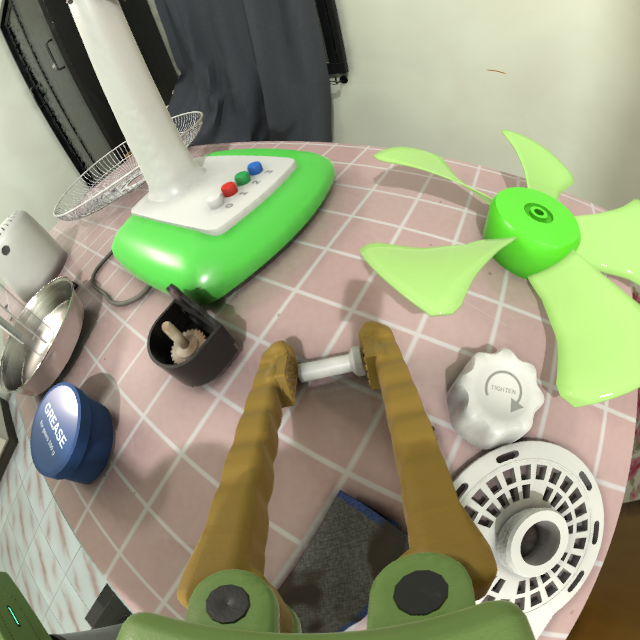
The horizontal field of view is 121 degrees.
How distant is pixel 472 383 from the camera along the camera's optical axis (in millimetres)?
138

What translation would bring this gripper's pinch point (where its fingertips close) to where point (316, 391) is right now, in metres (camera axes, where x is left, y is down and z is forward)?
(0.007, 0.024, 0.007)

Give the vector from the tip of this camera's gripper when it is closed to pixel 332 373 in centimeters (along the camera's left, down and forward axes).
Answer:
(-0.2, 1.1, -0.4)

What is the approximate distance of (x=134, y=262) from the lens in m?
0.26

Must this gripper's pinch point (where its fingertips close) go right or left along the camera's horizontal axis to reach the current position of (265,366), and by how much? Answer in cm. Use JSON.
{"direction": "left", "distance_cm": 3.3}

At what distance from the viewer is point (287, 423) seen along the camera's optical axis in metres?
0.17

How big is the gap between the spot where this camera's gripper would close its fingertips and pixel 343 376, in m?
0.02

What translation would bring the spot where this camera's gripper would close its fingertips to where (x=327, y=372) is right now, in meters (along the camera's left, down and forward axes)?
(0.001, 0.011, -0.004)

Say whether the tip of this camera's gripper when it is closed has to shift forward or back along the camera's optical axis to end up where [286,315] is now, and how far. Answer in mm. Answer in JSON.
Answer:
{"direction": "forward", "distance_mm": 44}

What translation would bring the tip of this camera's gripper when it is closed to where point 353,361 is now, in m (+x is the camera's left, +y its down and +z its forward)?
(-0.013, 0.004, -0.009)

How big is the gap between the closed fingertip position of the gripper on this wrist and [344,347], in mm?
23

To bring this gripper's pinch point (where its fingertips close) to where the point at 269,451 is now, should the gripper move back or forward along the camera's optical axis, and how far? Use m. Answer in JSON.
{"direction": "back", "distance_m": 0.074}

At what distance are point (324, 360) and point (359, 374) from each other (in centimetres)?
2.1

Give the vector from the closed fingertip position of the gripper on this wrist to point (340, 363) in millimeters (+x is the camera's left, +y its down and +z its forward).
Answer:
(-7, 5, -5)

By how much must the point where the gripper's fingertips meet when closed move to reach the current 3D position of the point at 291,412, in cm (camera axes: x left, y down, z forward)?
(2.2, 3.6, 0.2)

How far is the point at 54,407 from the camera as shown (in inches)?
6.39

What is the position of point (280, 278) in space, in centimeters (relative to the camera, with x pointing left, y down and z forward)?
(3.1, -3.3, 23.8)

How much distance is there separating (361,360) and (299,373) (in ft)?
0.12

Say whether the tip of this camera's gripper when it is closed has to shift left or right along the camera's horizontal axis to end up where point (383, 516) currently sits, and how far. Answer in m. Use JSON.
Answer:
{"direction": "right", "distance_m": 0.027}
